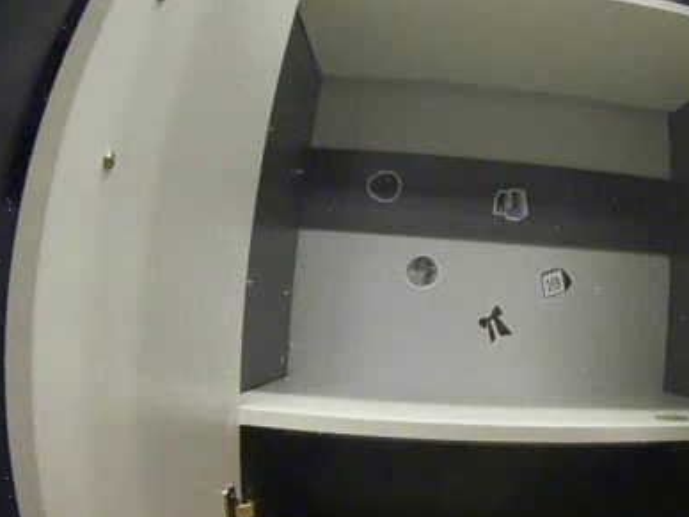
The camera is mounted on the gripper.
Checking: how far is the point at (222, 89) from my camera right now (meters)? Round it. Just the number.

0.34

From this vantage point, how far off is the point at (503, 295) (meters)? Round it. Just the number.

0.69

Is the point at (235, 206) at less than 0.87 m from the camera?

yes

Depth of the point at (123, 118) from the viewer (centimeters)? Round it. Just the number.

22

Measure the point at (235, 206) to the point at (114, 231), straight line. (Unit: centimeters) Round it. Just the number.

17

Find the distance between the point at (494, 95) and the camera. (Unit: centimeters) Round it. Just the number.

70

